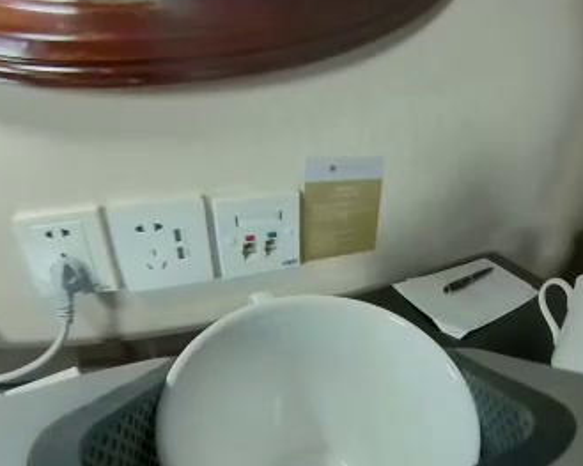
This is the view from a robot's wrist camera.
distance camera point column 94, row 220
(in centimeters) Around 21.2 cm.
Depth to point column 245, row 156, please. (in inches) Around 9.5 in.
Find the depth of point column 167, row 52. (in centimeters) Around 16.8 cm.
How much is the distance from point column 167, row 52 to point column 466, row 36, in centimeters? Around 36.5 cm.
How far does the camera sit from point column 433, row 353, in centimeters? Around 9.1 cm.
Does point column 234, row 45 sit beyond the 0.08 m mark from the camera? Yes.
